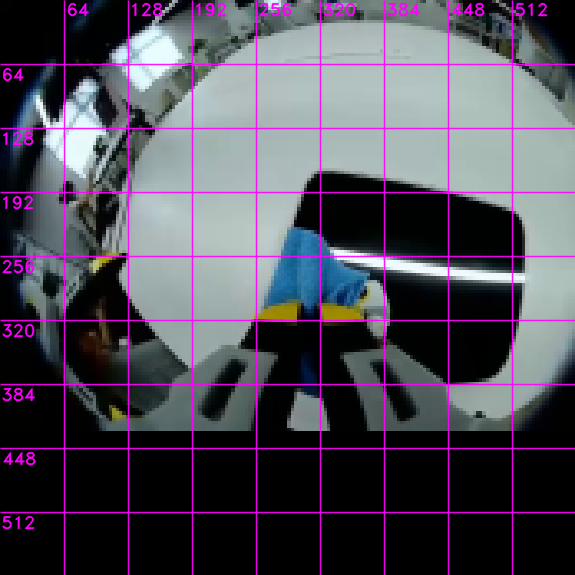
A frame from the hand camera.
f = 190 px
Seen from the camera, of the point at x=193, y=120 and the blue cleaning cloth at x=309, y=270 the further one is the point at x=193, y=120.
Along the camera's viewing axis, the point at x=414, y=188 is 5.7 inches out.
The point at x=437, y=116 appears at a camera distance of 6.8 inches.
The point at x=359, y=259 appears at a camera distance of 5.4 inches.
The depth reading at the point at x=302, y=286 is 4.3 inches.
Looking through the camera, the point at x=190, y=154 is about 11.5 inches away.
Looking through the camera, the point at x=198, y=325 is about 6.3 inches away.
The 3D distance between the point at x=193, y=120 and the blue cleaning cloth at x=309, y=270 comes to 17.7 inches.
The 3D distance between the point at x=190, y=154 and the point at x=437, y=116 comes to 15.9 inches.
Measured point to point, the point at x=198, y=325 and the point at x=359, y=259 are 7.0 inches apart.
